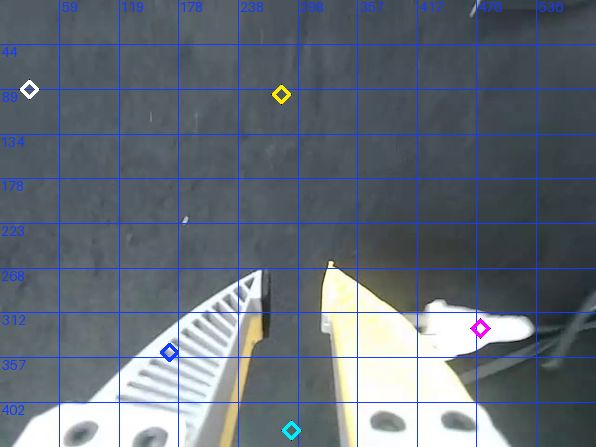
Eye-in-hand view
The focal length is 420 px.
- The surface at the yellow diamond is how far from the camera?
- Relative to the camera, the surface at the yellow diamond sits at a depth of 0.192 m.
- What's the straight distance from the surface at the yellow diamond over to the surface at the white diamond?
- Measured point to point, the surface at the yellow diamond and the surface at the white diamond are 0.120 m apart.
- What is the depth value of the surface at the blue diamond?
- The distance between the lens and the surface at the blue diamond is 0.094 m.
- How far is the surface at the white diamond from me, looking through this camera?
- Measured from the camera, the surface at the white diamond is 0.201 m away.
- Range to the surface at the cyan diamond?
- In this image, the depth of the surface at the cyan diamond is roughly 0.190 m.
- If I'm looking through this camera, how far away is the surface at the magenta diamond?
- As far as I can tell, the surface at the magenta diamond is 0.180 m from the camera.
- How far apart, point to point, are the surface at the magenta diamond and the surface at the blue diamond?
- Between the surface at the magenta diamond and the surface at the blue diamond, the distance is 0.139 m.
